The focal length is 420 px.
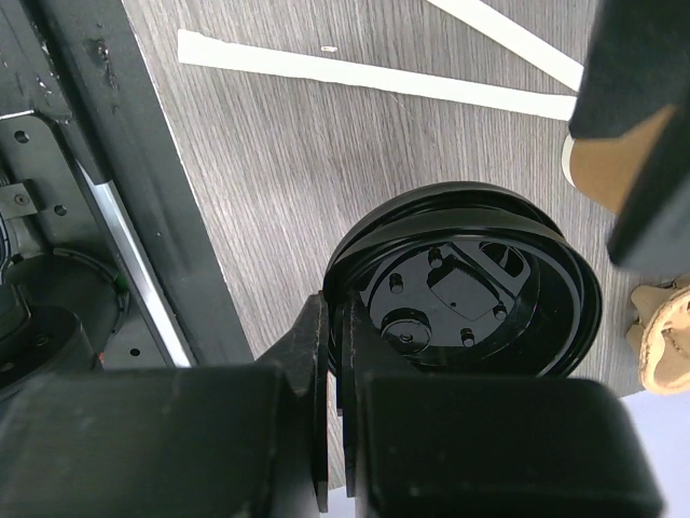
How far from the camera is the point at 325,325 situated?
0.390ft

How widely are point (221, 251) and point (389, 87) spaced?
14.2cm

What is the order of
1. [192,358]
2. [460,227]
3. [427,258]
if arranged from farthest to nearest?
[192,358] → [427,258] → [460,227]

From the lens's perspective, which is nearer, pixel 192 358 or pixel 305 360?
pixel 305 360

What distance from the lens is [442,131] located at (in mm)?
263

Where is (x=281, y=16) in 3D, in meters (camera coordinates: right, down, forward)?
(-0.034, -0.127, 0.220)

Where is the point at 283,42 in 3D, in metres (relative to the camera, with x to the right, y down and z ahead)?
(-0.034, -0.116, 0.225)

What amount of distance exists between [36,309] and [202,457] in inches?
6.91

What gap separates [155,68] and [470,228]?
189 mm

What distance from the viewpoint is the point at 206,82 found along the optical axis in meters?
0.23

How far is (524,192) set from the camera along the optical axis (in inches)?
11.55

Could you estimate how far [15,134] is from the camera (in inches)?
8.45

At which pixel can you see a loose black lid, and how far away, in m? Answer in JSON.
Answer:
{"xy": [474, 281], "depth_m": 0.147}

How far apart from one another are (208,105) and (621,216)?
0.21 meters

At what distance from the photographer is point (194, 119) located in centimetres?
23.2

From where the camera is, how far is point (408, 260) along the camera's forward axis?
0.14 metres

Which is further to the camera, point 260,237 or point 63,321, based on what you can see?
point 260,237

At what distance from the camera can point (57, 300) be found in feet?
0.64
